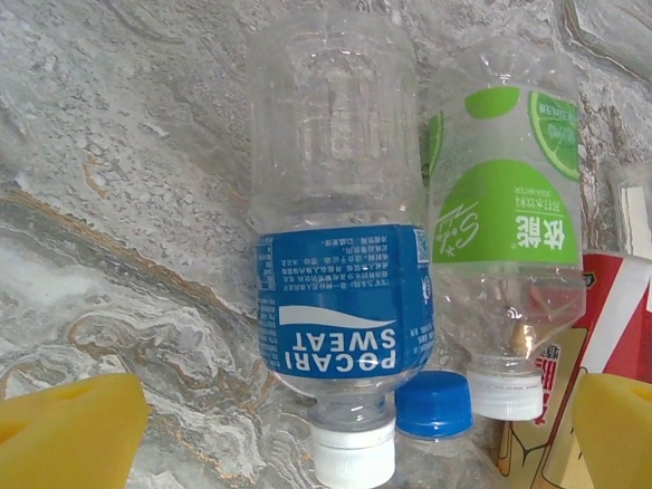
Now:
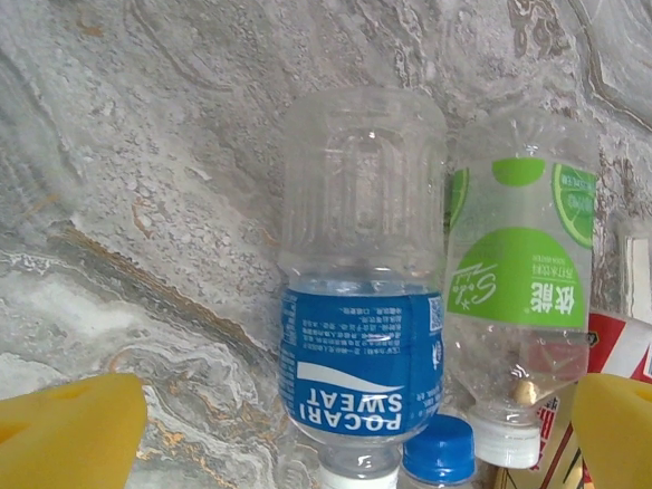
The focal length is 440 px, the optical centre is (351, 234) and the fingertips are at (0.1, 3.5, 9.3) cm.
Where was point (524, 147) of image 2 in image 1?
[496, 77]
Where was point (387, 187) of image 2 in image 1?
[361, 112]
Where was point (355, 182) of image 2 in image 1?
[326, 109]
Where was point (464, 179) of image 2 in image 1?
[439, 123]
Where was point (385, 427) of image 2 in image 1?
[380, 365]
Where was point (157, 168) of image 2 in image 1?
[108, 124]
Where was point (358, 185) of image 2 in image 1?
[330, 112]
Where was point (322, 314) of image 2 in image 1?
[302, 250]
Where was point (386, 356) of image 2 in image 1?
[375, 289]
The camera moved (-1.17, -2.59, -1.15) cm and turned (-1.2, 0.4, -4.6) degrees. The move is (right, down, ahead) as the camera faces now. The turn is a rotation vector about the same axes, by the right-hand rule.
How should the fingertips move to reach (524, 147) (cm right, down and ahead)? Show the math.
Same point in image 1: (496, 77)
Lens distortion: small
Without the rotation = (496, 77) rotated by (1.2, -0.4, 4.6) degrees = (506, 79)
Parallax in y = 79 − 147 = -68 px
Pixels from centre = 79 − 234 = -155 px
Depth = (focal length × move down − pixels from centre × move ahead) / parallax = (440 × (-2.59) − (-155) × (-1.15)) / (-68) = (-1139.6 − 178.25) / (-68) = -1317.85 / (-68) = 19.4 cm
Right of the camera = (x − centre x) × depth / focal length = (524 − 351) × 19.4 / 440 = 7.6 cm
Down from the camera = (y − centre y) × depth / focal length = (147 − 234) × 19.4 / 440 = -3.8 cm
From the fingertips = (right, down, depth) − fingertips = (7.6, -3.8, 19.4) − (0.1, 3.5, 9.3) = (7.5, -7.3, 10.1) cm
If I closed now, would that point be between the fingertips? no
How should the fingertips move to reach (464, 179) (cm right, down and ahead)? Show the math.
Same point in image 1: (439, 123)
Lens distortion: small
Without the rotation = (439, 123) rotated by (1.2, -0.4, 4.6) degrees = (445, 121)
Parallax in y = 121 − 179 = -58 px
Pixels from centre = 121 − 234 = -113 px
Depth = (focal length × move down − pixels from centre × move ahead) / parallax = (440 × (-2.59) − (-113) × (-1.15)) / (-58) = (-1139.6 − 129.95) / (-58) = -1269.55 / (-58) = 21.9 cm
Right of the camera = (x − centre x) × depth / focal length = (464 − 351) × 21.9 / 440 = 5.6 cm
Down from the camera = (y − centre y) × depth / focal length = (179 − 234) × 21.9 / 440 = -2.7 cm
From the fingertips = (right, down, depth) − fingertips = (5.6, -2.7, 21.9) − (0.1, 3.5, 9.3) = (5.5, -6.2, 12.6) cm
If I closed now, would that point be between the fingertips? no
